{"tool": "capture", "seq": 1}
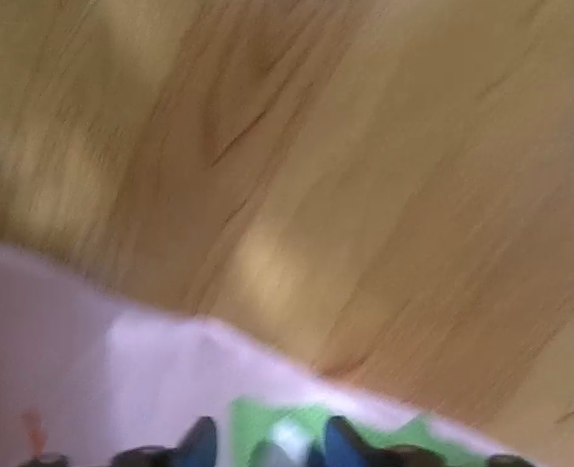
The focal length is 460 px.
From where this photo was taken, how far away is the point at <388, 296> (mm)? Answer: 312
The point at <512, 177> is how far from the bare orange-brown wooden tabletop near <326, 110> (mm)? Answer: 130
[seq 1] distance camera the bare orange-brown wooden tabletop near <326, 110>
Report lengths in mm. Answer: 272
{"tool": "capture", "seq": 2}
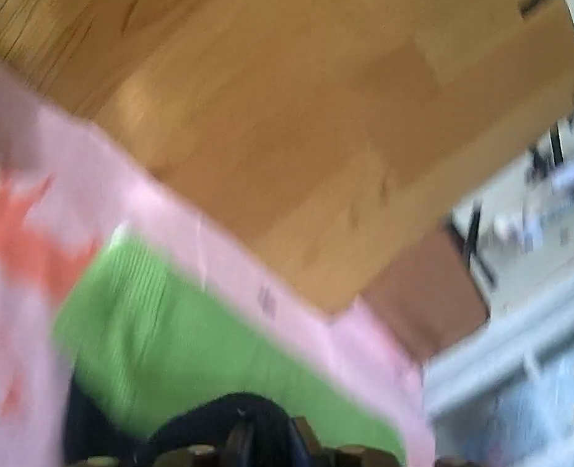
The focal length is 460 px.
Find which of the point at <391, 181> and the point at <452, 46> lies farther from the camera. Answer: point at <391, 181>
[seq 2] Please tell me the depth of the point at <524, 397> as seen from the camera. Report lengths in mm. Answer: 788
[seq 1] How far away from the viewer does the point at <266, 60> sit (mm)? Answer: 260
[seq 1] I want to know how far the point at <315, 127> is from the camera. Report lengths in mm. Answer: 275
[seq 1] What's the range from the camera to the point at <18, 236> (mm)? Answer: 276
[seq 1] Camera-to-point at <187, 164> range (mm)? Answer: 280
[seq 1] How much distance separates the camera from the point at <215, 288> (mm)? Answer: 305
